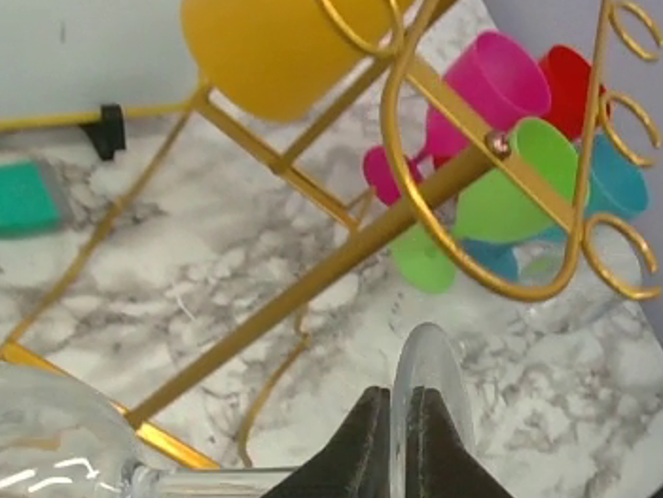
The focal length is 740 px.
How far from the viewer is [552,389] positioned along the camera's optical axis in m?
0.702

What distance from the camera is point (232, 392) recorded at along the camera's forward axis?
517mm

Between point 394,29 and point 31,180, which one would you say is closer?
point 394,29

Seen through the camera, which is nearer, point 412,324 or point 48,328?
point 48,328

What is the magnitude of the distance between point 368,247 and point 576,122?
1.490 ft

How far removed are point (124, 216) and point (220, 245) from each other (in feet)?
0.233

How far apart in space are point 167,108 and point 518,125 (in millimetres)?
260

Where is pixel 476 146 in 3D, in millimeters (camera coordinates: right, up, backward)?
(43, 30, -221)

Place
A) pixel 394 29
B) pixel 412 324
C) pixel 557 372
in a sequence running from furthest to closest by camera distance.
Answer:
pixel 557 372 → pixel 412 324 → pixel 394 29

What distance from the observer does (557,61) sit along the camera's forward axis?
2.221ft

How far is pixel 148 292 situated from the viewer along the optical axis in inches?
20.54

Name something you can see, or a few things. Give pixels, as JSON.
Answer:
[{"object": "wine glass", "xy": [25, 461]}]

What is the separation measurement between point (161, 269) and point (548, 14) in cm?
66.8

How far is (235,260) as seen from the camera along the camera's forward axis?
0.573 meters

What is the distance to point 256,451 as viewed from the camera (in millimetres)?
505

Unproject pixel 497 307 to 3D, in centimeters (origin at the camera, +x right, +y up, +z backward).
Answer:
(16.2, -5.7, -71.4)

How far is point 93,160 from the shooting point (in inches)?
21.59

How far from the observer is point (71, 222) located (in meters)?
0.507
